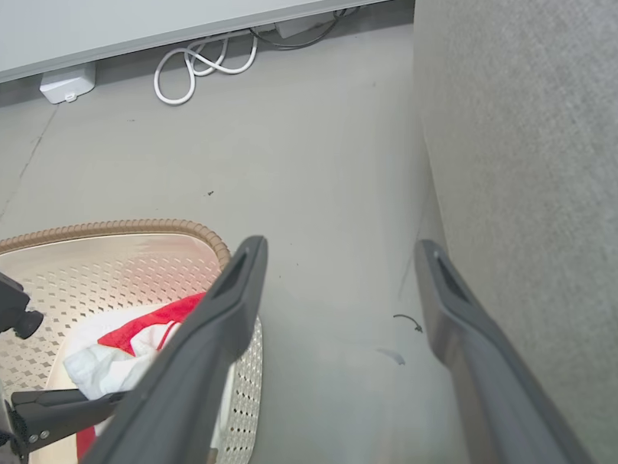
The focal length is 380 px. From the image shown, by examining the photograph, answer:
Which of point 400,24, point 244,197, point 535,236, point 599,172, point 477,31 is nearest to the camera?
point 599,172

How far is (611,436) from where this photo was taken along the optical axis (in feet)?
0.321

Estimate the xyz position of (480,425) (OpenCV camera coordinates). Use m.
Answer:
(0.029, 0.033, 0.061)

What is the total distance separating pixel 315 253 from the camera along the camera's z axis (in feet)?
1.531

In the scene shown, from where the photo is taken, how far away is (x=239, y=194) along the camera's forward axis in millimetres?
541

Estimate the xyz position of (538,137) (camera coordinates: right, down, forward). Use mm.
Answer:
(89, -37, 137)

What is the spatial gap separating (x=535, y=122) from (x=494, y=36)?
6.2 cm

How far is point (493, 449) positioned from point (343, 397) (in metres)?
0.348

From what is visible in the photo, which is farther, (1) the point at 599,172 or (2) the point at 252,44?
(2) the point at 252,44

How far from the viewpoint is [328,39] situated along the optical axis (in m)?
0.682

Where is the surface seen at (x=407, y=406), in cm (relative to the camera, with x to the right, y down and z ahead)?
(9.5, 17.2, 35.8)

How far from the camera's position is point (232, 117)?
626 mm

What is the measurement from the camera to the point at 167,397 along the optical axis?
64 mm

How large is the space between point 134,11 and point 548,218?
70.9cm

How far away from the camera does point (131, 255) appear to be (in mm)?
372

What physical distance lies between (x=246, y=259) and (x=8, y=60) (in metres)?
0.848

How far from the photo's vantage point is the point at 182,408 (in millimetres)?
63

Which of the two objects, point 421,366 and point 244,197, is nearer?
point 421,366

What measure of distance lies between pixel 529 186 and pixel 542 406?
0.109m

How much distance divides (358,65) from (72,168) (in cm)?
50.7

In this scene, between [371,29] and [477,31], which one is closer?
[477,31]

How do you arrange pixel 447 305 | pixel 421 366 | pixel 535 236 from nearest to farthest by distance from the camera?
pixel 447 305 < pixel 535 236 < pixel 421 366

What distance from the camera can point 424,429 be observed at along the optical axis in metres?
0.345
